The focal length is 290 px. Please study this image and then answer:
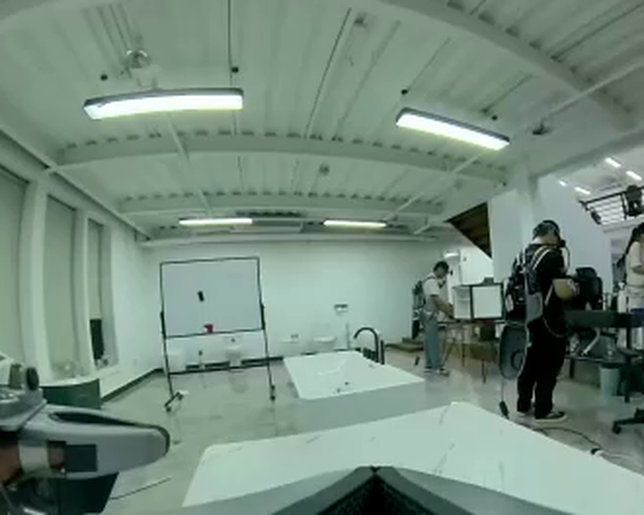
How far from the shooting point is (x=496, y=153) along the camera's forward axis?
136.91 inches

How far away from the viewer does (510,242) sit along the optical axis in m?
3.935

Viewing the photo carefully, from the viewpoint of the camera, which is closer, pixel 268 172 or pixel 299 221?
pixel 268 172

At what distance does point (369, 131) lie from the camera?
3282 millimetres

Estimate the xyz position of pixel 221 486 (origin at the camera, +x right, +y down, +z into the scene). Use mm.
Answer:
(-194, 383, 416)

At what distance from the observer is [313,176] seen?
173.25 inches

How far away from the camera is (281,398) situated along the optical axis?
11.198 ft

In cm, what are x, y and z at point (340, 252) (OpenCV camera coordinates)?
(31.4, -9.0, 518.4)

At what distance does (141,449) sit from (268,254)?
501.6 cm

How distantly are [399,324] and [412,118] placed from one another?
358.0 cm

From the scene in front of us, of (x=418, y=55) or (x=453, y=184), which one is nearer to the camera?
(x=418, y=55)

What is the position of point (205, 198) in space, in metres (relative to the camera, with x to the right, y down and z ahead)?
(-1.808, -0.957, 4.716)

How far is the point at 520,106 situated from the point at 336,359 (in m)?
3.063

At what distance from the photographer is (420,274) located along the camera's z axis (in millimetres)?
5205

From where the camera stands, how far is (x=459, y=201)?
477.7 centimetres

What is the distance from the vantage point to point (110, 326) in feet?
14.353

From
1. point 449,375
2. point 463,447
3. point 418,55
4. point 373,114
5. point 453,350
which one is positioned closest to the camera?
point 463,447

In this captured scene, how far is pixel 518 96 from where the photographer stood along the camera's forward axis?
235.2cm

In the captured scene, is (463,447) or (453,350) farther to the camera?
(453,350)

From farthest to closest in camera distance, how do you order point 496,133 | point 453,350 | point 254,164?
point 453,350
point 254,164
point 496,133

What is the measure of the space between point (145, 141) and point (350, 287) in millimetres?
3588

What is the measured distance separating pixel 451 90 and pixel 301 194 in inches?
116.57

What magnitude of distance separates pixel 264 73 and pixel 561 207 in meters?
4.165
